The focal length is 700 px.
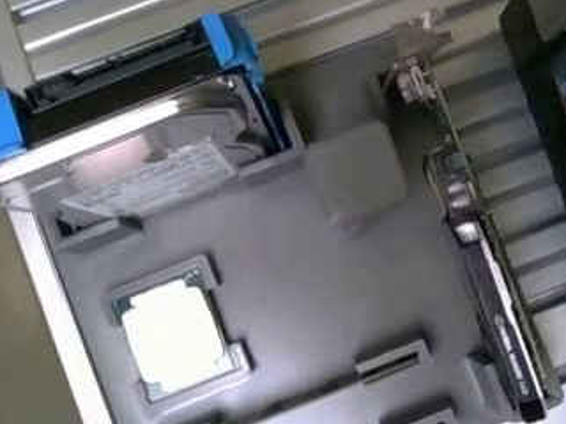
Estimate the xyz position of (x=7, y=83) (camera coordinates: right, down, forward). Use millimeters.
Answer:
(-147, -68, 389)

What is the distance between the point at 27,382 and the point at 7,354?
0.200 feet

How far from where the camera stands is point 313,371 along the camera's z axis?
35.5cm

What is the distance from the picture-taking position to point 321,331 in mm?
356

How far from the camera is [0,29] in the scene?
0.39 metres

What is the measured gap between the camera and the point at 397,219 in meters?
0.36

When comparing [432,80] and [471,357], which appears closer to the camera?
[432,80]

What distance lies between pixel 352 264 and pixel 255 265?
5.0 cm

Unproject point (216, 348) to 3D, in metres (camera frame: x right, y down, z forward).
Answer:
(-0.033, 0.068, 0.347)

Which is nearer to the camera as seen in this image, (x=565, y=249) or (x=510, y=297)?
(x=510, y=297)

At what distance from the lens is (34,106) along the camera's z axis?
0.22 m

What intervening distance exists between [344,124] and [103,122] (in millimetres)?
168

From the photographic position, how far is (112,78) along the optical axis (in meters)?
0.22

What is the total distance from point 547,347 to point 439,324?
0.193 ft

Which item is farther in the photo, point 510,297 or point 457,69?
point 457,69

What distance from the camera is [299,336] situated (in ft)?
1.17

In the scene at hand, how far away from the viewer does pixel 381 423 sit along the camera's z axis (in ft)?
1.14
